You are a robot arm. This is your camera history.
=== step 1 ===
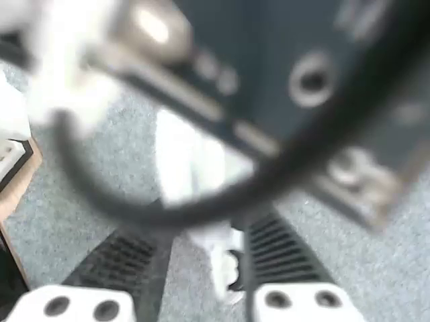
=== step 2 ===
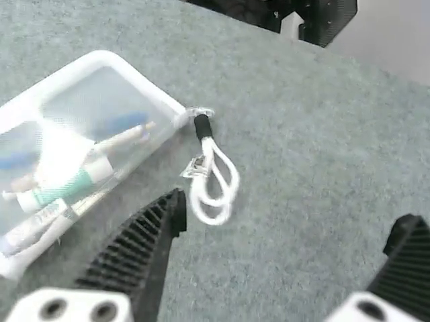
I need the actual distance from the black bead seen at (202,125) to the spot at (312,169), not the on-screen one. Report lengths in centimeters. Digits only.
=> 13.9
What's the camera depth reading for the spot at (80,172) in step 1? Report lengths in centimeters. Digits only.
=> 28.7
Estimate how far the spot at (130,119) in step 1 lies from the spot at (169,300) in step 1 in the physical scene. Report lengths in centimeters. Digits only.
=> 18.1
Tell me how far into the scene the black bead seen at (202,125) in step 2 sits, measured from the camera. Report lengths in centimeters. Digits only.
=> 34.4
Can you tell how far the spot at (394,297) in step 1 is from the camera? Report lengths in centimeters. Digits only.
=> 36.0
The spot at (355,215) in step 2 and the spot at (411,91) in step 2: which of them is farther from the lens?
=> spot at (411,91) in step 2
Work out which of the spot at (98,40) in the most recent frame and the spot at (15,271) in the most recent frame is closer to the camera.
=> spot at (15,271) in the most recent frame
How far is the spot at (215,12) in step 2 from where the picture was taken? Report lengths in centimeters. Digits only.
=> 41.4
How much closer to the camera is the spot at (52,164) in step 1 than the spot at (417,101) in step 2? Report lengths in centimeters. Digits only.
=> 14.8
